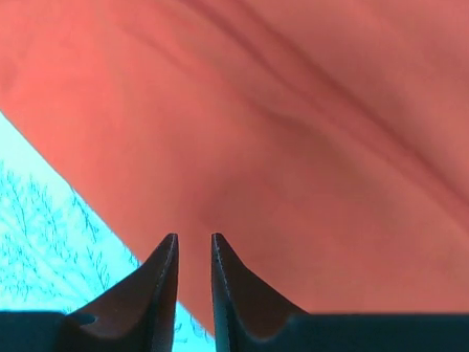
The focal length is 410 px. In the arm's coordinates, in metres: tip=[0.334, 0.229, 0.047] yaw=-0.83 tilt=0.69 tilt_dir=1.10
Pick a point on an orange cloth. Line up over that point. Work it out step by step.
Orange cloth: at (309, 95)
Where the gripper would land: (213, 217)
Error right in the image ≈ 0.037 m
Error up in the image ≈ 0.051 m
Image right, in the arm's axes = (cos(yaw), sin(yaw)) = (cos(-0.83), sin(-0.83)) = (0.675, -0.738)
Image up, in the arm's axes = (-sin(yaw), cos(yaw)) = (0.738, 0.675)
Move = error right * image right + error up * image up = 0.037 * (0.675, -0.738) + 0.051 * (0.738, 0.675) = (0.063, 0.007) m
New position = tip + move = (0.334, 0.229) + (0.063, 0.007) = (0.397, 0.236) m
Length of the move = sqrt(0.063^2 + 0.007^2) = 0.063 m
Lined up to begin with (within 0.02 m)? 0.063 >= 0.02, so no
